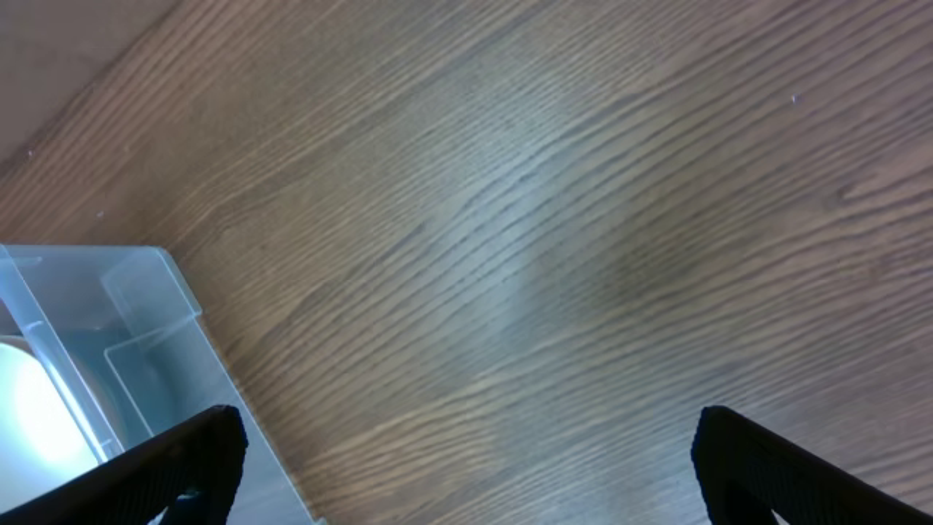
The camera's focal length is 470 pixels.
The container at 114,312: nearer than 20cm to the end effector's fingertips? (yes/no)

no

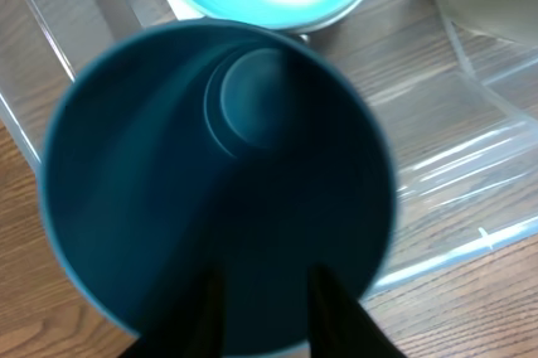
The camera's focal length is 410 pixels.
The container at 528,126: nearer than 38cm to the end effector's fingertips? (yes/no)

yes

